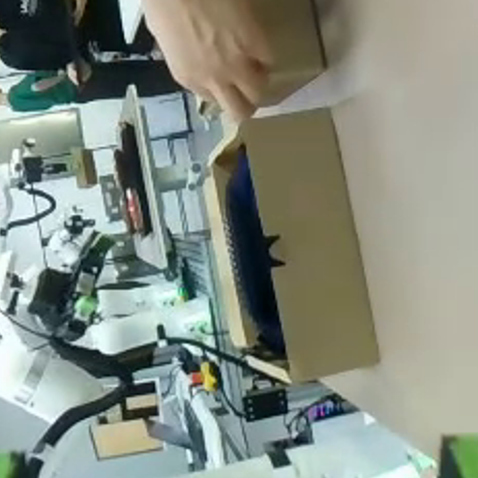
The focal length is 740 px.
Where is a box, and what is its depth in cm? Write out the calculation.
Location: (301, 187)
Endpoints: (262, 119), (308, 380)
Apparent size = √((308 - 262)² + (380 - 119)²) = 265 px
Physical size ≈ 23.4 cm
Distance = focal length × physical size / apparent size = 740 × 23.4 / 265 = 65.3 cm
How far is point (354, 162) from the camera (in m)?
0.627
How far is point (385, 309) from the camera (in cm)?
62.3
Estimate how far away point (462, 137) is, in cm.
44.4
